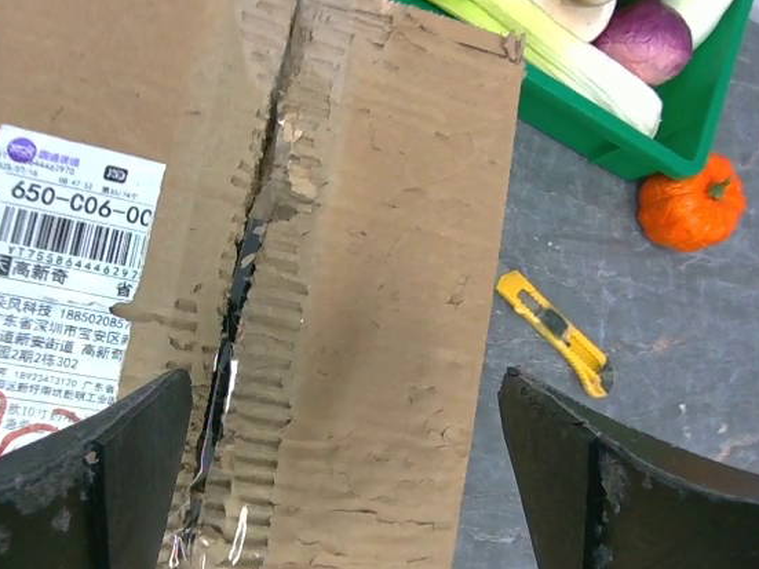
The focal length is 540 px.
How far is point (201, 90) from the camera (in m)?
0.175
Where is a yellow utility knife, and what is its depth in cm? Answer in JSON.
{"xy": [586, 358], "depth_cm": 42.5}
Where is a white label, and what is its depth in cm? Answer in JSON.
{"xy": [32, 353], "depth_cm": 15.6}
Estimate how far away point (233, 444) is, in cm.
17.4
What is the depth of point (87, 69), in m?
0.166
